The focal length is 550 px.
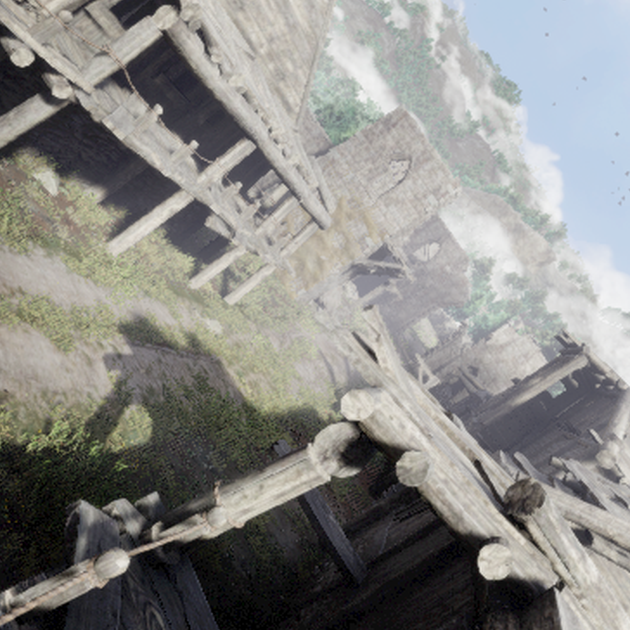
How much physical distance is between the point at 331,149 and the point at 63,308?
22.4 m

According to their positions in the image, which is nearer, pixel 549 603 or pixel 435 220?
pixel 549 603

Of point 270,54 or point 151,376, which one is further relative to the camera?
point 270,54

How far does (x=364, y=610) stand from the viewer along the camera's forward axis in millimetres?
7718

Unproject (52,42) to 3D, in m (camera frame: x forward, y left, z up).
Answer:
(10.99, 4.91, 5.26)

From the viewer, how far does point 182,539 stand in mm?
5953

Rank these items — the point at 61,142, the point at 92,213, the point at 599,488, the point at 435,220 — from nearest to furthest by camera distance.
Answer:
the point at 599,488
the point at 61,142
the point at 92,213
the point at 435,220

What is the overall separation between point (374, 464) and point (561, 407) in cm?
931

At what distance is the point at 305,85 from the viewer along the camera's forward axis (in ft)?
57.8

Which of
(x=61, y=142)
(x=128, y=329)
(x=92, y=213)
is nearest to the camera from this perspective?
(x=128, y=329)

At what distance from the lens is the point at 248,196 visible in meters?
22.7

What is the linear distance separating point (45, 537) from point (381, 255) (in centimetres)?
2854

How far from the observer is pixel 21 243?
1155 centimetres

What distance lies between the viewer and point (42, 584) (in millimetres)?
4512

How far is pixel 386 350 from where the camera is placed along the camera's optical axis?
6802 mm

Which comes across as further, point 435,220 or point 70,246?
point 435,220

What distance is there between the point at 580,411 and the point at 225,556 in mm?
17717

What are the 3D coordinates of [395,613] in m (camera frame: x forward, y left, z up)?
(6.98, -1.02, -3.51)

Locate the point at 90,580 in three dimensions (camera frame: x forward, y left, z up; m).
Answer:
(4.43, 1.50, -1.81)

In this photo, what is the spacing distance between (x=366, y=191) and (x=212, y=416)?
63.2 ft

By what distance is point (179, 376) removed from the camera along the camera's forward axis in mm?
14186

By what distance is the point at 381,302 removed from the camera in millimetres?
54050

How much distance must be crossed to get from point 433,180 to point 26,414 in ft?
82.3
